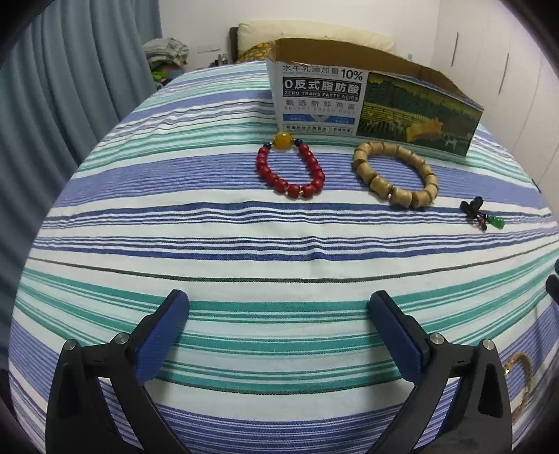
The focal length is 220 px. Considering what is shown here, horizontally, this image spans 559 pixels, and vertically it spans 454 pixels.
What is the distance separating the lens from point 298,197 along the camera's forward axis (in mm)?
157

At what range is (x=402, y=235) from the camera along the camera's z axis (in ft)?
0.446

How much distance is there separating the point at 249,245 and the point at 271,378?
0.258ft

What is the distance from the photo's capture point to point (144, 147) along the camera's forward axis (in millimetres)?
215

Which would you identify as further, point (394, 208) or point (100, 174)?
point (100, 174)

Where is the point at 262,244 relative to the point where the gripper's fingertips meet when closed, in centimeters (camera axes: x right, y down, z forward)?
(-0.9, -2.7, 0.2)

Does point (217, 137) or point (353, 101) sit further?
point (217, 137)

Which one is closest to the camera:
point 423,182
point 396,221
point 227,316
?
point 227,316

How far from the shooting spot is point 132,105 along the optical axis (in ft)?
3.802

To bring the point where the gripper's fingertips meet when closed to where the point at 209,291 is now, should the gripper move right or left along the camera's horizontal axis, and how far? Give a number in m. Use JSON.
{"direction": "left", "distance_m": 0.038}

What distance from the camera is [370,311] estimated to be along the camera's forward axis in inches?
4.12

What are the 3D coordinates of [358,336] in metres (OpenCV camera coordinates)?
(0.043, 0.055, 0.098)

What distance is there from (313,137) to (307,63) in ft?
0.679

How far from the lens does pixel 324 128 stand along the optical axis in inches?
8.19

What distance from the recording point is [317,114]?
0.642ft

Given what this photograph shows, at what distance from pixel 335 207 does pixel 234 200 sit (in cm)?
7.4

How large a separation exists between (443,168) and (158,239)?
0.294 meters

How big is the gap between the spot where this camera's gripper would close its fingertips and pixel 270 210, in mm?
53

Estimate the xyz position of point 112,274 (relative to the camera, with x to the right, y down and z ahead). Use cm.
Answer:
(-11.7, 3.0, 11.8)

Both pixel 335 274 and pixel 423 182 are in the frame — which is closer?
pixel 335 274

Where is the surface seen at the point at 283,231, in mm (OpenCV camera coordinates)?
(4, 0, 139)

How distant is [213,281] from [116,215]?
117 mm

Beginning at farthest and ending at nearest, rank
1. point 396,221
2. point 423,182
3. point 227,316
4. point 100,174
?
1. point 100,174
2. point 423,182
3. point 396,221
4. point 227,316

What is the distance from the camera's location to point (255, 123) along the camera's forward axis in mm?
229

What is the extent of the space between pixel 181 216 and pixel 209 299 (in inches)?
2.71

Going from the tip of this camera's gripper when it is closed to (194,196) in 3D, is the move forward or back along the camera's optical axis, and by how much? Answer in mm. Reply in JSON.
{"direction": "forward", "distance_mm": 29}

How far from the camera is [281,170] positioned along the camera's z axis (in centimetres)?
17.6
